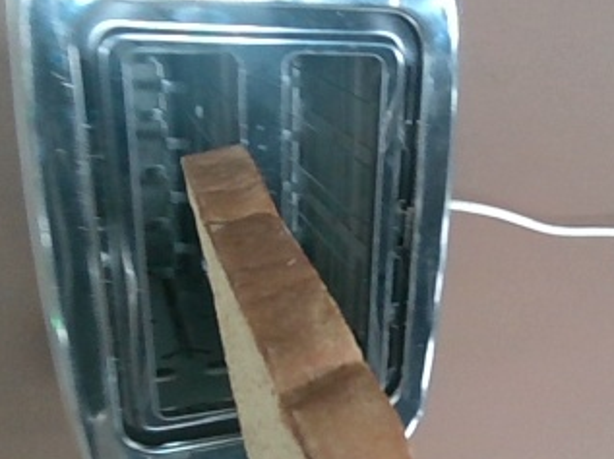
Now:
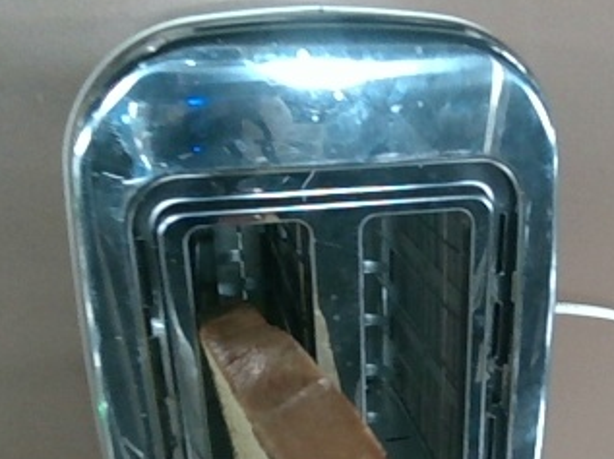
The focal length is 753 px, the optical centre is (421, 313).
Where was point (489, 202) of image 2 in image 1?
[398, 52]
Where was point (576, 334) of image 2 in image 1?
[466, 230]
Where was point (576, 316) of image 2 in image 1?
[467, 213]
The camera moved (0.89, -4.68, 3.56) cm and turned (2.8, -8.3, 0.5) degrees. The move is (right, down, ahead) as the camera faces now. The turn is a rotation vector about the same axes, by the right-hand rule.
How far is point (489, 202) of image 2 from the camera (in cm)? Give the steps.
In image 1: (398, 52)
Lens distortion: small
Without the rotation = (398, 52) rotated by (-2.8, 8.3, -0.5) degrees = (505, 91)
Disparity in y = 91 - 202 = -111 px
Pixels from centre = 91 - 313 = -222 px
Depth = (focal length · move down - pixels from centre · move ahead) / disparity = (753 · (-4.68) - (-222) · 3.56) / (-111) = (-3524.04 - (-790.32)) / (-111) = -2733.72 / (-111) = 24.6 cm
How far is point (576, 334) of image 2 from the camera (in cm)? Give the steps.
In image 1: (466, 230)
Lens distortion: small
Without the rotation = (466, 230) rotated by (-2.8, 8.3, -0.5) degrees = (576, 265)
Disparity in y = 265 - 334 = -69 px
Pixels from centre = 265 - 313 = -48 px
Depth = (focal length · move down - pixels from centre · move ahead) / disparity = (753 · (-4.68) - (-48) · 3.56) / (-69) = (-3524.04 - (-170.88)) / (-69) = -3353.16 / (-69) = 48.6 cm
